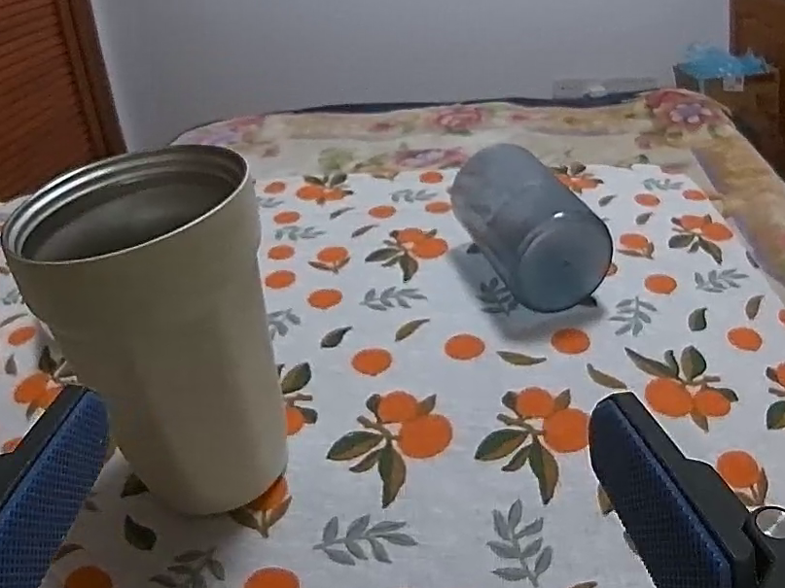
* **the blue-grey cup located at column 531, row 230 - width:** 6 cm
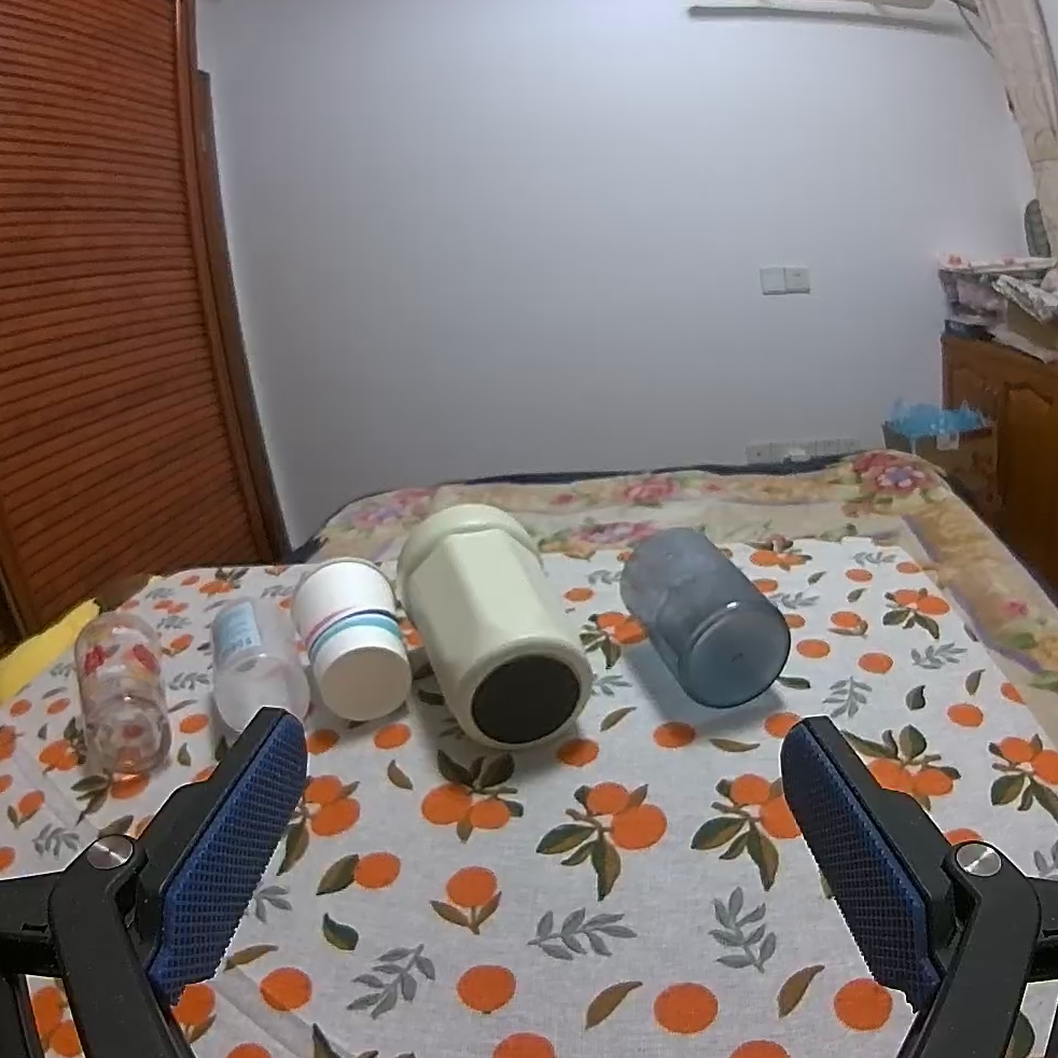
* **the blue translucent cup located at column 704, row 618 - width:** 6 cm
